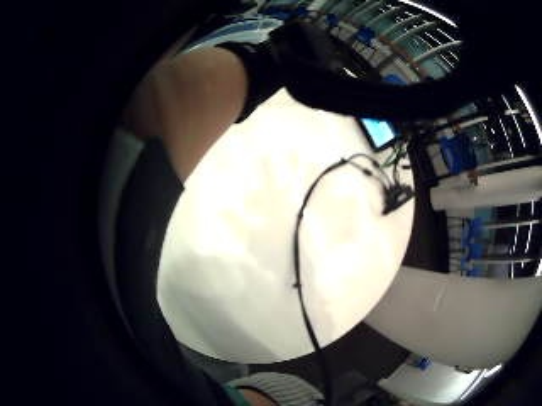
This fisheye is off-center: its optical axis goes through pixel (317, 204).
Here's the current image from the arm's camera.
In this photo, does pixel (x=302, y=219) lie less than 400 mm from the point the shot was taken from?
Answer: yes
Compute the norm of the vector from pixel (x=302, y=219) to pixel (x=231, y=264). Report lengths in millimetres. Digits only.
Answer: 143
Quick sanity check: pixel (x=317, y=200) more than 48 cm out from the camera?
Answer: no
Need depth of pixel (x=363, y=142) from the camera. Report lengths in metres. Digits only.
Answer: 0.342
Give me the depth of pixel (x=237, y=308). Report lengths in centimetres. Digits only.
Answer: 16.3
